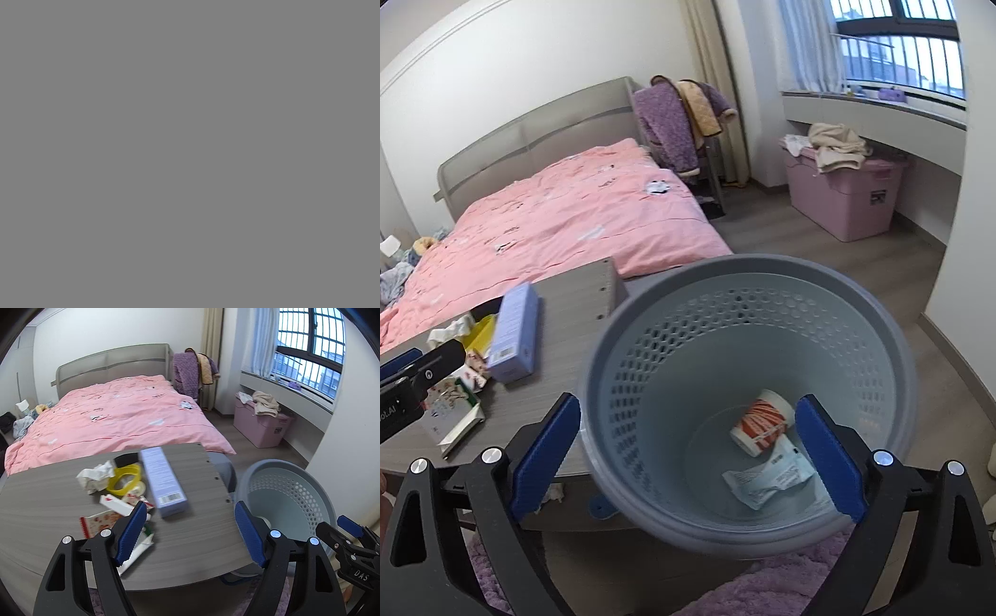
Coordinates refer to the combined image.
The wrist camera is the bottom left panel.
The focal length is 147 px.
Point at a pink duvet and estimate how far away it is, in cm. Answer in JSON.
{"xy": [113, 419], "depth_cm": 67.4}
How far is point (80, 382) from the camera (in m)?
1.42
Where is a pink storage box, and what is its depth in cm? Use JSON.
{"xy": [261, 426], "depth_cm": 136.7}
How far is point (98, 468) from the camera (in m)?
0.23
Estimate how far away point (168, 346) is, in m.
1.58
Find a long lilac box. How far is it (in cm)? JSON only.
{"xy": [161, 480], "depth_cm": 23.8}
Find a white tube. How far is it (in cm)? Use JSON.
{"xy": [140, 547], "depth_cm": 16.8}
